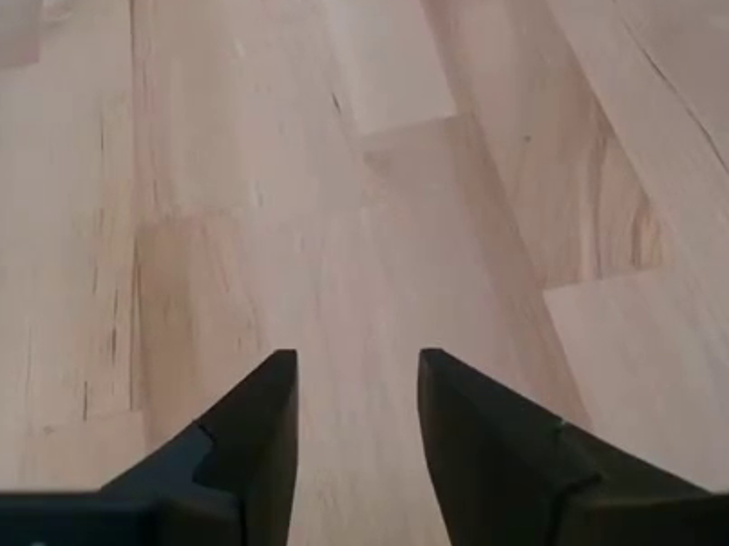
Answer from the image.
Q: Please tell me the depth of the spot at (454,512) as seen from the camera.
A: The image puts the spot at (454,512) at a depth of 3.5 inches.
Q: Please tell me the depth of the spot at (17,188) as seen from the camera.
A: The image puts the spot at (17,188) at a depth of 9.3 inches.
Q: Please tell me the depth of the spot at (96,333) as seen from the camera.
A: The image puts the spot at (96,333) at a depth of 8.1 inches.
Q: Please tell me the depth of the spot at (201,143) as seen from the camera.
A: The image puts the spot at (201,143) at a depth of 9.5 inches.
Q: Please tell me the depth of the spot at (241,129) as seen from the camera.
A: The image puts the spot at (241,129) at a depth of 9.5 inches.
